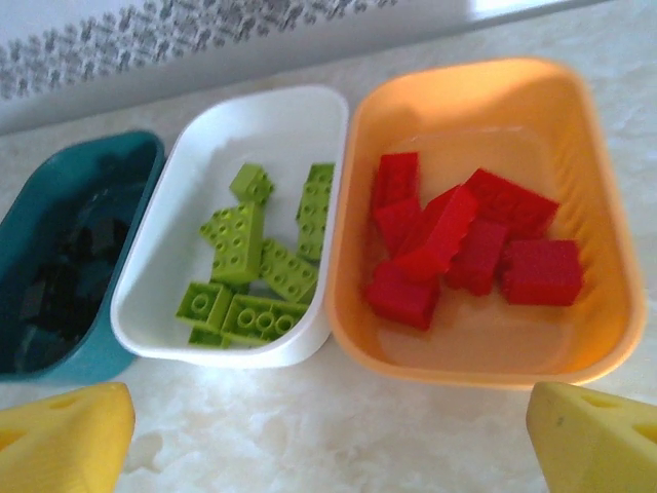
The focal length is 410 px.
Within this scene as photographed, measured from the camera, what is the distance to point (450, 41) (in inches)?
17.18

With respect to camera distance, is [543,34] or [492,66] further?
[543,34]

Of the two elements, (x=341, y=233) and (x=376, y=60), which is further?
(x=376, y=60)

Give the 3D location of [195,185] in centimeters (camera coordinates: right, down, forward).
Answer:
(-12.7, -6.2, 38.3)

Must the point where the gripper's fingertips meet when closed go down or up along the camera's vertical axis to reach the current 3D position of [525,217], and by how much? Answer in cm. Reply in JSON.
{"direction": "up", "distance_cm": 5.8}

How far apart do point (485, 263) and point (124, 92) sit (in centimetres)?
55.1

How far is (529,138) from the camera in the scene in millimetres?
331

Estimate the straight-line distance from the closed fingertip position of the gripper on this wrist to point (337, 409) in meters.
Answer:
0.192

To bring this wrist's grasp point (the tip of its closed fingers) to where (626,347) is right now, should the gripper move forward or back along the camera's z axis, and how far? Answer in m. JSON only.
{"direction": "forward", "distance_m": 0.091}

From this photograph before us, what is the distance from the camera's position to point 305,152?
15.72 inches

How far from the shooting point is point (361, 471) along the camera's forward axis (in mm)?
248

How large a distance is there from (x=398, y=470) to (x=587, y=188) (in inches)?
8.32

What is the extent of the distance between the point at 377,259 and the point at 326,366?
0.089 metres

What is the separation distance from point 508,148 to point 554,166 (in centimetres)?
4.1

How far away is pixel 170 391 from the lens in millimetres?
313

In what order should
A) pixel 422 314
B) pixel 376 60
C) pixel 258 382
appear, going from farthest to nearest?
pixel 376 60
pixel 258 382
pixel 422 314

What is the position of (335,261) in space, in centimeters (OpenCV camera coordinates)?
(0.4, 0.7, 25.3)

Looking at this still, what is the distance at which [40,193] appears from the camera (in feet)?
1.354

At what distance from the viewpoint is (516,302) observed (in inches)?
10.49

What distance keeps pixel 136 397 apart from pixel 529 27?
1.673 feet

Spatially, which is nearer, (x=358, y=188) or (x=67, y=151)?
(x=358, y=188)

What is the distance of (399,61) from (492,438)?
0.381 m

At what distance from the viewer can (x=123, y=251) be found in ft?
1.024

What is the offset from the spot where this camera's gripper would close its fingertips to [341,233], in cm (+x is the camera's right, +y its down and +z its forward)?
(0.8, -4.6, 17.0)

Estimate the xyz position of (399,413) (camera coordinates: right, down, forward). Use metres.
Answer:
(0.046, 0.105, 0.259)

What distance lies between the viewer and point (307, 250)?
0.321m

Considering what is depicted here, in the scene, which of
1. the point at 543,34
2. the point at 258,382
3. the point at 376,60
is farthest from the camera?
the point at 376,60
